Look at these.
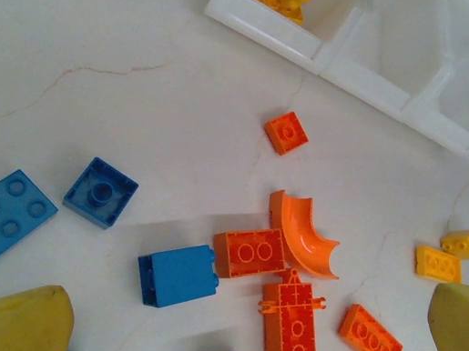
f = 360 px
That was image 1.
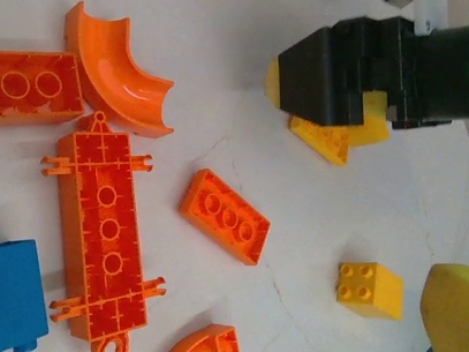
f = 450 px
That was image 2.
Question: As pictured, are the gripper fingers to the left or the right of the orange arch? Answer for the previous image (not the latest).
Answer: left

